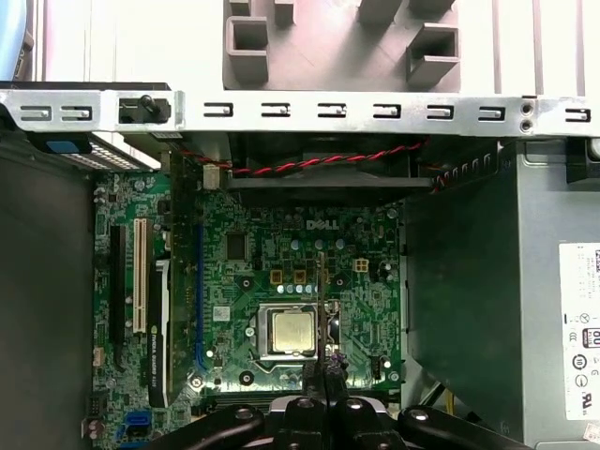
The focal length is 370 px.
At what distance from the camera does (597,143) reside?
15.5 cm

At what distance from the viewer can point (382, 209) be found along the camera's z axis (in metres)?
0.30

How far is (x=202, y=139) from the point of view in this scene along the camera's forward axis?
0.16 metres

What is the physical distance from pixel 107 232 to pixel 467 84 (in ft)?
1.08

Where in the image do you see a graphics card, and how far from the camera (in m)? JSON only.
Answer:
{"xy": [158, 320], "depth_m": 0.224}

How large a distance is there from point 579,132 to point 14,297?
28.7 cm

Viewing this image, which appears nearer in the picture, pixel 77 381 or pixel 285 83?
pixel 77 381

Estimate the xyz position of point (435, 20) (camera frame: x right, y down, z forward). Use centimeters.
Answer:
(12.0, -18.5, 32.4)

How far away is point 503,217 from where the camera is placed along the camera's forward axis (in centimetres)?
17.5

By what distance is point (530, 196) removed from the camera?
16.5cm

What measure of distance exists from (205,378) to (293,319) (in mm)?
84

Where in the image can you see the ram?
[321,300]

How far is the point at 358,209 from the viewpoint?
11.94 inches

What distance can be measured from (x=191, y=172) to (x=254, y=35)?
119 mm

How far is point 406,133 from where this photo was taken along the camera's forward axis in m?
0.15

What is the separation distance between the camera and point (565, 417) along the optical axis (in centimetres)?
16.2

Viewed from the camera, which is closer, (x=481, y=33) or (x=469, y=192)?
(x=469, y=192)

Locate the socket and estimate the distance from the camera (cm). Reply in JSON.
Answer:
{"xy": [292, 329], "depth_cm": 29.2}

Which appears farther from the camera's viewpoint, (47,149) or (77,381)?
(77,381)

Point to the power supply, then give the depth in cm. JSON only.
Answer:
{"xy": [487, 300], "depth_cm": 19.0}

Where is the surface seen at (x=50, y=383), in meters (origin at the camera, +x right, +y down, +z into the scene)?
(-0.157, 0.097, 0.233)
